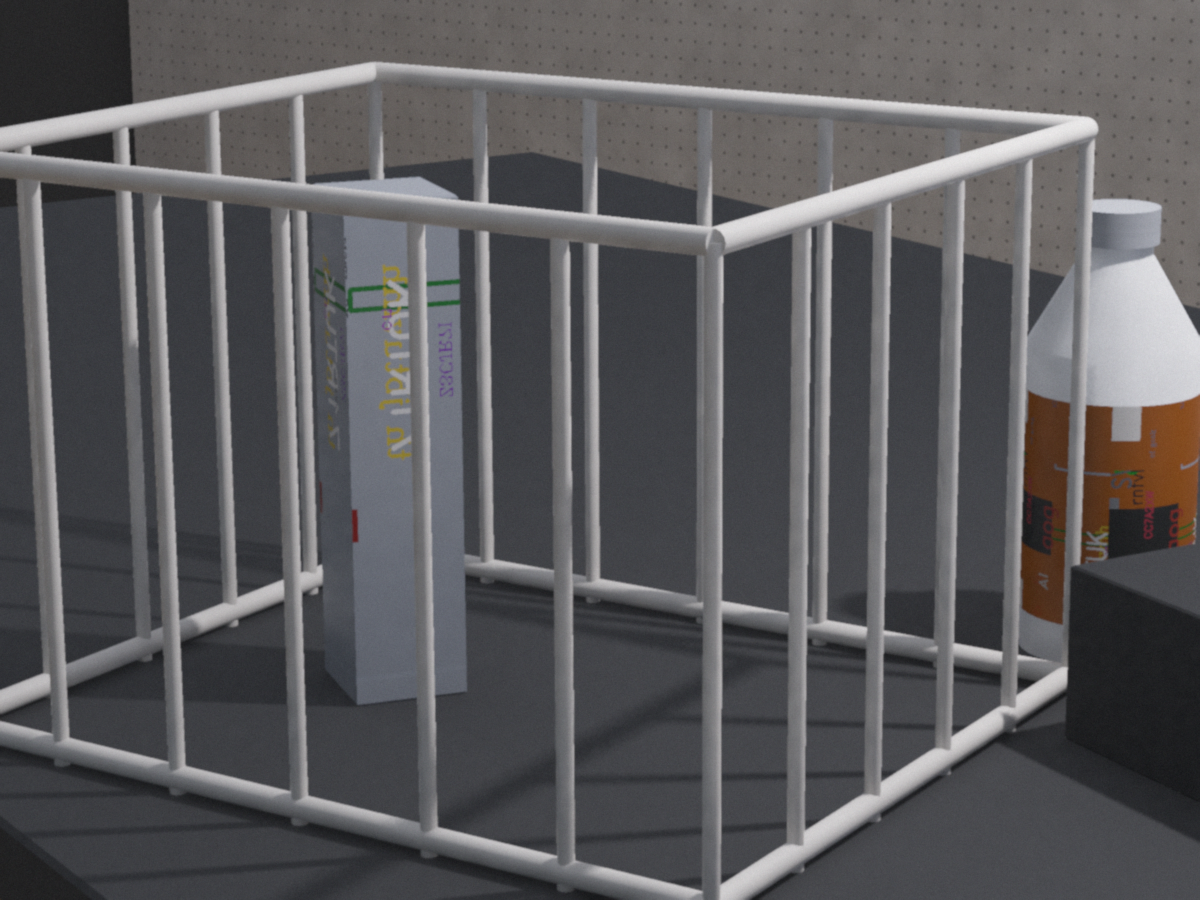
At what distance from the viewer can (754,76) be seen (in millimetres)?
4270

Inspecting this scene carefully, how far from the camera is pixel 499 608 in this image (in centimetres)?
117.7

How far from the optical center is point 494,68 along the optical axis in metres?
4.560

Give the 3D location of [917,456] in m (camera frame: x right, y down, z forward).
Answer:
(0.147, 0.003, 1.401)

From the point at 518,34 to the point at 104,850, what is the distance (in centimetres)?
365.9

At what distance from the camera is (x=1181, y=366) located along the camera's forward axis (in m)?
1.079

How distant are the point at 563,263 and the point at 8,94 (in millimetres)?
4125

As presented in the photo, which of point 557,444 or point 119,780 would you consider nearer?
point 557,444

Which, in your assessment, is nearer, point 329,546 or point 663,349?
point 329,546

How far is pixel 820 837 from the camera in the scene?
3.024 ft

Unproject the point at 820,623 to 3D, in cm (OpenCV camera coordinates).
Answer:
(8.2, 6.5, 112.7)

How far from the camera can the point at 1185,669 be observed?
96.6 cm

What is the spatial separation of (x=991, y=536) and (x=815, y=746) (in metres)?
0.272

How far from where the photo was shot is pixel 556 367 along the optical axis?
862mm

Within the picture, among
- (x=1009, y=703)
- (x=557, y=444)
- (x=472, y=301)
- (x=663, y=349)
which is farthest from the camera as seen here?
(x=472, y=301)

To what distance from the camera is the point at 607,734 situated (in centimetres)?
103.6

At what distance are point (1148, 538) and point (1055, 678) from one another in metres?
0.067

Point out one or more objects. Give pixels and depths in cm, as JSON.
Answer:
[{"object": "box", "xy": [382, 452], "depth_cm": 104.6}]
